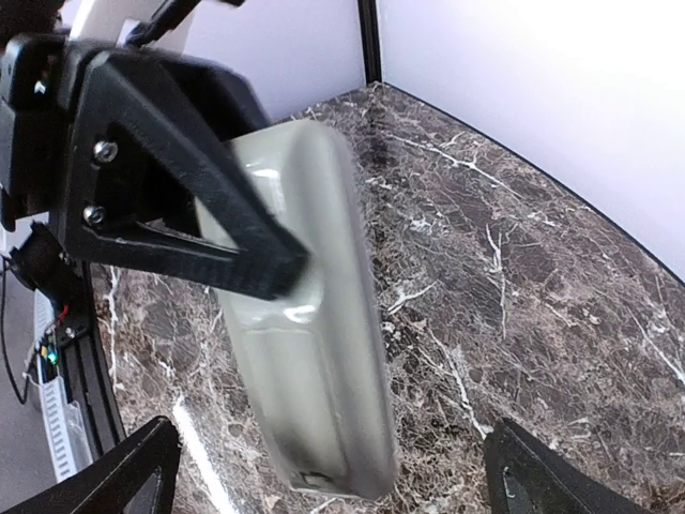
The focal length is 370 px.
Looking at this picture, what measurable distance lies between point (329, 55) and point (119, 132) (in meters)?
0.765

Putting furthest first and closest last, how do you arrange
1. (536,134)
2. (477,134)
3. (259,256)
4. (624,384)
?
1. (477,134)
2. (536,134)
3. (624,384)
4. (259,256)

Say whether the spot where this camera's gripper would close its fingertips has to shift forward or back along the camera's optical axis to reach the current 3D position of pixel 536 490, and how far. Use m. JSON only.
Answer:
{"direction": "back", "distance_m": 0.029}

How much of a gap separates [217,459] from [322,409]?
0.304m

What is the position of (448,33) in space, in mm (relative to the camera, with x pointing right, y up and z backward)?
(213, 409, -562)

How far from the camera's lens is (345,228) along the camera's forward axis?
3.79 inches

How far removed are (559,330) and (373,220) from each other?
28.5 centimetres

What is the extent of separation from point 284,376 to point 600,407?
1.256 ft

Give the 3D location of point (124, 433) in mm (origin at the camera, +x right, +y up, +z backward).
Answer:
(-243, -205, -350)

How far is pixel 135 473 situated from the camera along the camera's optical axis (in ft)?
0.223

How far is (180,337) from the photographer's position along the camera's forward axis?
0.424 meters

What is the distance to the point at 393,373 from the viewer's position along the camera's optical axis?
36.8cm

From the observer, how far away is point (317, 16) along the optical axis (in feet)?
2.135

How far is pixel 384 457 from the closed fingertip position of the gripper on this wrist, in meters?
0.024

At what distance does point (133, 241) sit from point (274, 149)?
47 millimetres

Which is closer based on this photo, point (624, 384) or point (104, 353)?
point (624, 384)

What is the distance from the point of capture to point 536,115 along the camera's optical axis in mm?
503

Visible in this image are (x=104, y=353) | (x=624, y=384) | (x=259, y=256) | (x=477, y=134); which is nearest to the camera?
(x=259, y=256)

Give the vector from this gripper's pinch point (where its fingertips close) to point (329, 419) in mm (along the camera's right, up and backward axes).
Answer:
(-1, 6, -5)

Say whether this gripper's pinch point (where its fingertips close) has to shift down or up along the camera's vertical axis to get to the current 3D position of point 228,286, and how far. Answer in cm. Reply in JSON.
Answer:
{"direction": "up", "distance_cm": 4.4}

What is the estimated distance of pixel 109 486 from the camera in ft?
0.188

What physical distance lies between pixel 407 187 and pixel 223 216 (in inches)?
18.88

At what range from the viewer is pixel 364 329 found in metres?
0.099

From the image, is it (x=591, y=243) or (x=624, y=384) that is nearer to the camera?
(x=624, y=384)

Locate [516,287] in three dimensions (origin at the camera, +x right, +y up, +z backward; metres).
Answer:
(0.224, -0.036, -0.408)

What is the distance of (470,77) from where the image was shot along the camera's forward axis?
58.2 cm
